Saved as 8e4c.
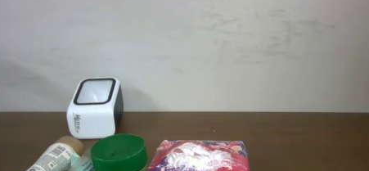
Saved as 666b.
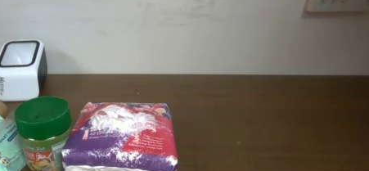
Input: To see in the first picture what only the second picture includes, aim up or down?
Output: Down.
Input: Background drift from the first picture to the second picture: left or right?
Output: Left.
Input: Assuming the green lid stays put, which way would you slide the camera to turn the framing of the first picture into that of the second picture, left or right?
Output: Right.
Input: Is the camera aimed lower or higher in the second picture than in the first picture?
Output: Lower.
